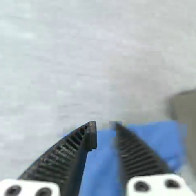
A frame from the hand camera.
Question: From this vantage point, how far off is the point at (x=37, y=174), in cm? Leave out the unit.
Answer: 8

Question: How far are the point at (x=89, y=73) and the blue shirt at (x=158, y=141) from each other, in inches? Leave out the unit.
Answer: 6

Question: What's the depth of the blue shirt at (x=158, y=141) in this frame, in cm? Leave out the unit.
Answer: 29

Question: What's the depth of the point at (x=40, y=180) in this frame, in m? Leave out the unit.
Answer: 0.08

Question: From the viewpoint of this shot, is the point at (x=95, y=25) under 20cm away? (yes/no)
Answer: no

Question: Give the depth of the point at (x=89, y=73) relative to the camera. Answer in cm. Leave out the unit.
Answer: 30

